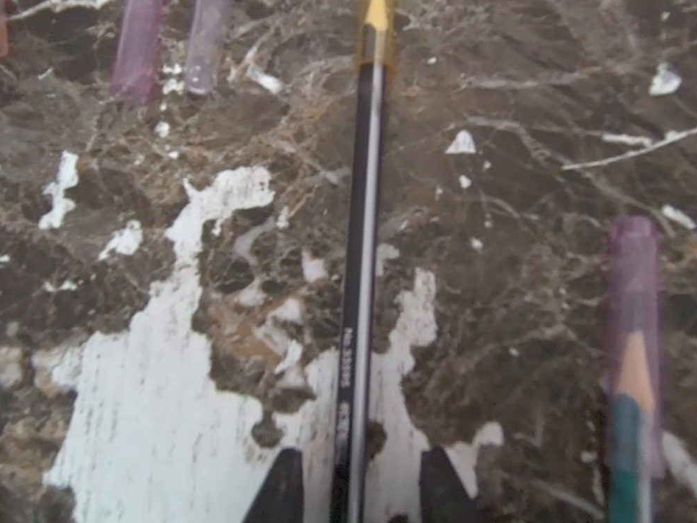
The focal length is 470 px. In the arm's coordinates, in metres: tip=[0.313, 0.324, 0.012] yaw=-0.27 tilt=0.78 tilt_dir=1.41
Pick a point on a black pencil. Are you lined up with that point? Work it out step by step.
Black pencil: pixel (363, 221)
Spot straight below the gripper: (360, 474)
Error right in the image ≈ 0.001 m
Error up in the image ≈ 0.049 m
Image right, in the arm's axes = (cos(yaw), sin(yaw)) = (cos(-0.27), sin(-0.27)) = (0.964, -0.267)
Image up, in the arm's axes = (-sin(yaw), cos(yaw)) = (0.267, 0.964)
Move = error right · image right + error up · image up = 0.001 · (0.964, -0.267) + 0.049 · (0.267, 0.964) = (0.014, 0.047) m
Goal = tip + move = (0.313, 0.324) + (0.014, 0.047) = (0.327, 0.371) m
Distance to move = √(0.014² + 0.047²) = 0.049 m
Lined up (within 0.02 m)? 0.049 ≥ 0.02, so no
